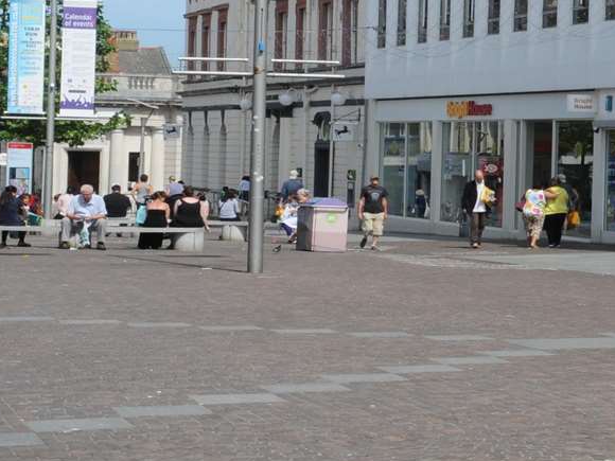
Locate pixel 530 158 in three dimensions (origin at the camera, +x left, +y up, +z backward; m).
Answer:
(-5.57, 1.80, -47.09)

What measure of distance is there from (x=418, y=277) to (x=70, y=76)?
17514mm

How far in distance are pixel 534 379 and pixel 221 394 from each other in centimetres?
237

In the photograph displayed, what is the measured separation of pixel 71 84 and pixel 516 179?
11585 mm

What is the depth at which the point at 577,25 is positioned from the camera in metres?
43.9

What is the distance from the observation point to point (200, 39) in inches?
3186

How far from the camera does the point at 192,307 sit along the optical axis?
816 inches

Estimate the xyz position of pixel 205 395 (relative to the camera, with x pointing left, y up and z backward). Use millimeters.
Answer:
(653, -1074, -12567)

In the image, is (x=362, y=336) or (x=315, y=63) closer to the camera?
(x=362, y=336)

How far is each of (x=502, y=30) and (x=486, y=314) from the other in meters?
29.1

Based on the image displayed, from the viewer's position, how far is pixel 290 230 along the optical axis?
3860cm

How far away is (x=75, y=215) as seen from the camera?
37.2 metres

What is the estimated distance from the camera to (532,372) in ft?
46.1

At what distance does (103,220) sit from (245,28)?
36.9 metres

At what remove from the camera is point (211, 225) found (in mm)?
42891

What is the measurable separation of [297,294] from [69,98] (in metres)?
20.4

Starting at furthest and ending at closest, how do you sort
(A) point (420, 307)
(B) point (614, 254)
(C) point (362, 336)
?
(B) point (614, 254) → (A) point (420, 307) → (C) point (362, 336)

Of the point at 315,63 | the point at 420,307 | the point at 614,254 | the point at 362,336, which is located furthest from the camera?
the point at 315,63

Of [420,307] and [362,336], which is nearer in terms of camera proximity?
[362,336]

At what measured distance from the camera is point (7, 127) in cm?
6870

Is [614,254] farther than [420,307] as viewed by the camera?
Yes

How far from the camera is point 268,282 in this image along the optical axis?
25.8 m

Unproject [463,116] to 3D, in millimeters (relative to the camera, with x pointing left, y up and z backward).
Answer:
(-4152, 3054, -50334)
